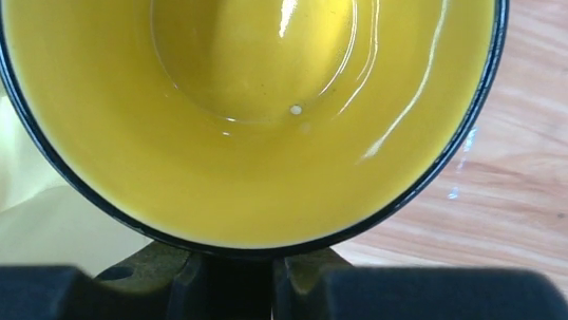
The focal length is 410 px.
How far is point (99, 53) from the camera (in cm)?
9.8
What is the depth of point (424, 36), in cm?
9.0
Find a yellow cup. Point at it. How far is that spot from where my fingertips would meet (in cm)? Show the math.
Where the fingertips would meet: at (247, 199), depth ≈ 14.9 cm
Yellow cup: at (250, 71), depth ≈ 12.9 cm
Forward = object depth - fingertip depth = 12.9 - 14.9 = -2.0 cm
Right of the fingertips ≈ 0.2 cm
Down from the fingertips ≈ -4.3 cm
Distance = √(forward² + right² + down²) = √((-2.0)² + 0.2² + (-4.3)²) = 4.7 cm
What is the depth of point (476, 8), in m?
0.077
